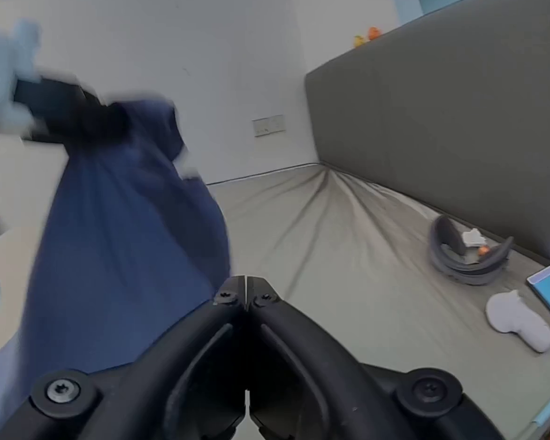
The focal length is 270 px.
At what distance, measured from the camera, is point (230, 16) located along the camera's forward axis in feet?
3.692

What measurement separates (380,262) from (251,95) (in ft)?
3.750

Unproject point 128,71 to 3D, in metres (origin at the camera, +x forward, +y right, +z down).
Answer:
(1.118, -0.786, -0.775)

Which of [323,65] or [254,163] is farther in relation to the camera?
[254,163]

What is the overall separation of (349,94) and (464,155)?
55.1cm

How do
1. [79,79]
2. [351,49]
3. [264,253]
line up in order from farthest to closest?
[79,79]
[351,49]
[264,253]

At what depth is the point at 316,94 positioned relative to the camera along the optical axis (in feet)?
3.936

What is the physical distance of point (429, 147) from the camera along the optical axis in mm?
592

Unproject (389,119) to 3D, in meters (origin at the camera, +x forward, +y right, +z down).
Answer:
(0.723, 0.354, -0.288)

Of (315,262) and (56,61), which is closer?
(315,262)

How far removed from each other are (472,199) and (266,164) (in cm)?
112.3

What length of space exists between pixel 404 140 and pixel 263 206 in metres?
0.524

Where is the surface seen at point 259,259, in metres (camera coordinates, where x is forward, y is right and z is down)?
(0.634, -0.036, 0.096)

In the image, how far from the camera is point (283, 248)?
66.6 cm

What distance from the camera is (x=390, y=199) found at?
0.791m

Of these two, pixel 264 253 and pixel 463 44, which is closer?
pixel 463 44

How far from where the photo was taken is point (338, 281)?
50.5cm

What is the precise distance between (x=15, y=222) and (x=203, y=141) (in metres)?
1.461

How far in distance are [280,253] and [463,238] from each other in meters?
0.414

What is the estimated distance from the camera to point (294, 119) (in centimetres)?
140.3

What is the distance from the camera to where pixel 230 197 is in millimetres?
1121

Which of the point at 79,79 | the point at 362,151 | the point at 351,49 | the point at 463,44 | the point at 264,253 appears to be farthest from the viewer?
the point at 79,79

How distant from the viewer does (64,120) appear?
13.9 centimetres
